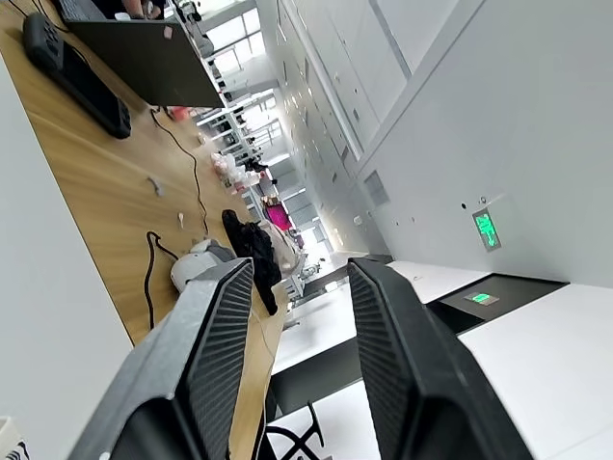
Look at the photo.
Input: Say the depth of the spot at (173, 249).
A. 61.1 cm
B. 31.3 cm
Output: A
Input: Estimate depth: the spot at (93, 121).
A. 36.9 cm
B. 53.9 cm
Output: B
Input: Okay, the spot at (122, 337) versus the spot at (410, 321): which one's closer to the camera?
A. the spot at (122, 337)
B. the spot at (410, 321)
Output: B
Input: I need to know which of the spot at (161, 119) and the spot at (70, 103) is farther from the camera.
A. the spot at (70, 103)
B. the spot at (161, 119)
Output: B
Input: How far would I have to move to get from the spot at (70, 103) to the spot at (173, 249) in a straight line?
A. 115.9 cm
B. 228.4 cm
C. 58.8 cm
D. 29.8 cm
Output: D
